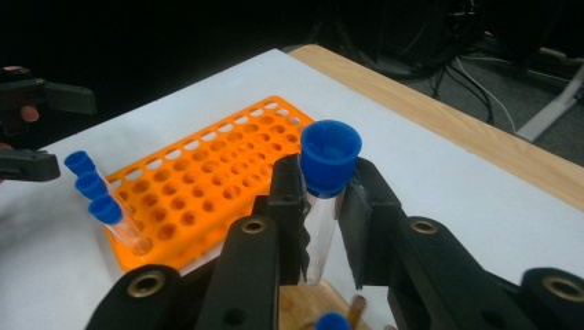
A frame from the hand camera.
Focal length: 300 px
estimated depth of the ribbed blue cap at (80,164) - 22 centimetres
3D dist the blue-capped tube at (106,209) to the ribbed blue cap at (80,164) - 5 centimetres
